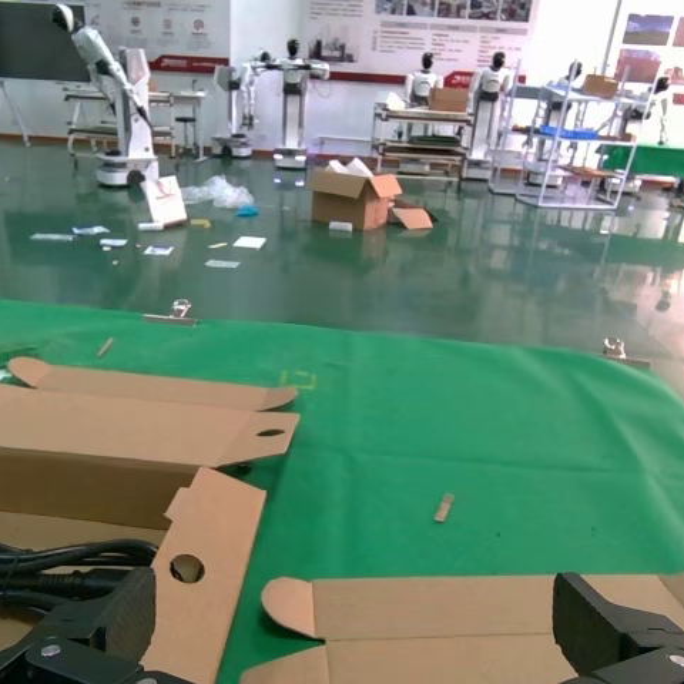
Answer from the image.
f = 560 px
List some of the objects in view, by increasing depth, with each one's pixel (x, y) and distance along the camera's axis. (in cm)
small brown cardboard piece: [364, 203]; 403.2 cm
small brown cardboard piece: [411, 218]; 423.9 cm
clear plastic bag: [217, 190]; 464.5 cm
small brown cardboard piece: [441, 99]; 508.6 cm
metal rack cart: [556, 174]; 524.7 cm
metal rack cart: [445, 161]; 525.7 cm
metal rack cart: [503, 158]; 543.6 cm

